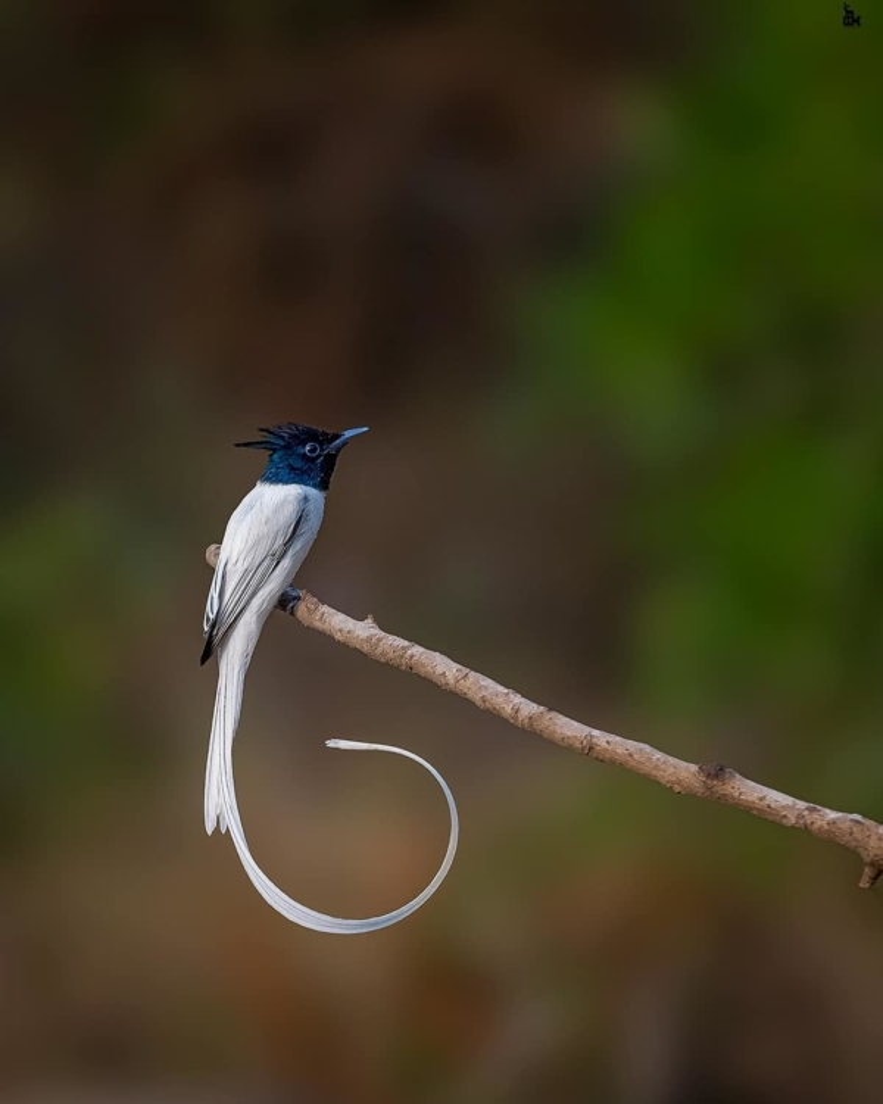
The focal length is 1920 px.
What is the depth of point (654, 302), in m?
0.988
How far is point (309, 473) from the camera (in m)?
0.748
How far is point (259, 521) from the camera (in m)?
0.720
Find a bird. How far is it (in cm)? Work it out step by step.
Pixel: (240, 626)
Edges: (262, 432), (302, 926)
Size in the image = √((302 - 262)² + (926 - 432)²) = 496 px
True size ≈ 18.5 cm
Distance = focal length · true size / size in the image = 1920 · 18.5 / 496 = 71.6 cm
